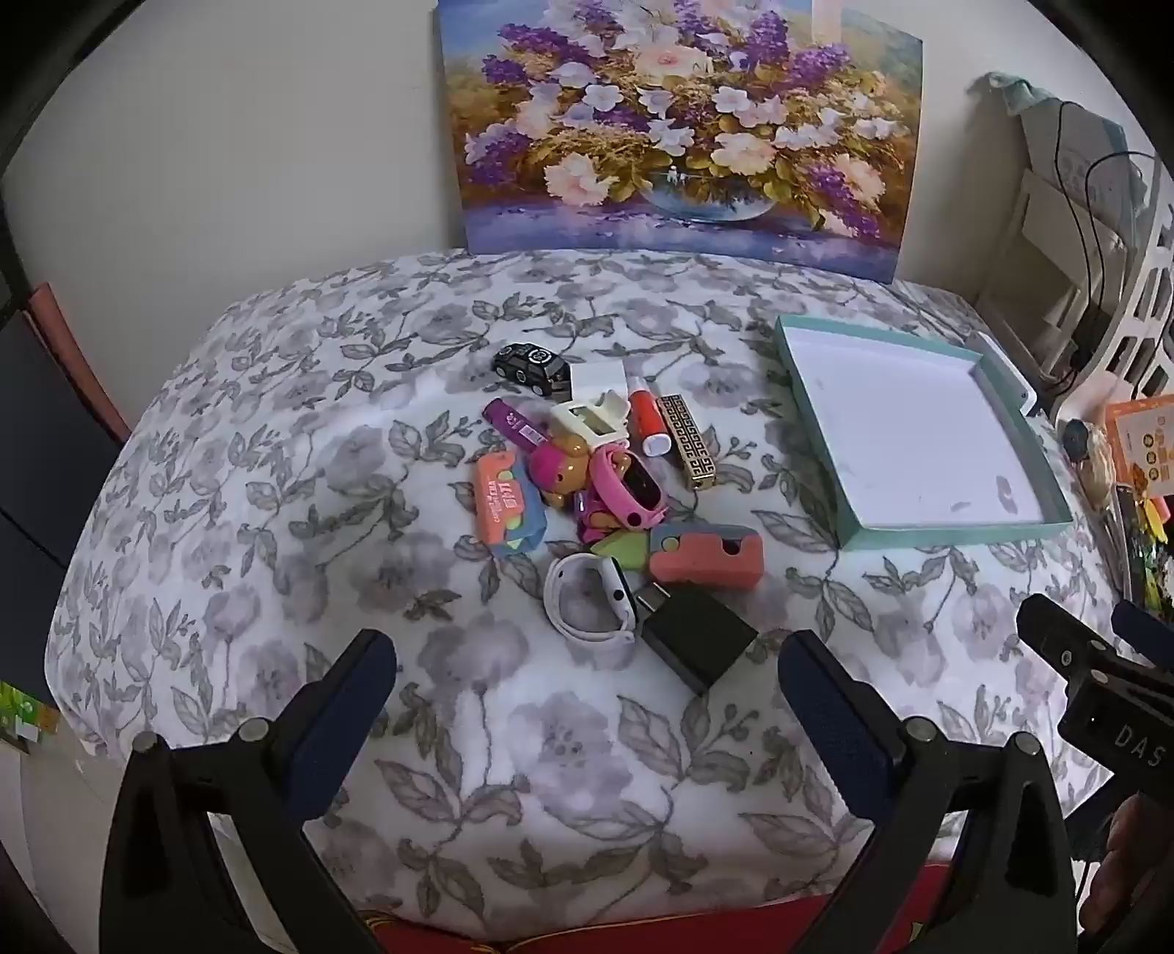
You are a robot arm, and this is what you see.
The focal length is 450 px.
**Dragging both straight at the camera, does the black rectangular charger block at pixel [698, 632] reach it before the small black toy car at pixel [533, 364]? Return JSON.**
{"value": "yes"}

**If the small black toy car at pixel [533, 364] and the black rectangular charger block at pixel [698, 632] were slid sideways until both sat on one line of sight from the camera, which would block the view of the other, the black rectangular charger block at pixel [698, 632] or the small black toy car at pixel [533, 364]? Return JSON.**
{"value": "the black rectangular charger block"}

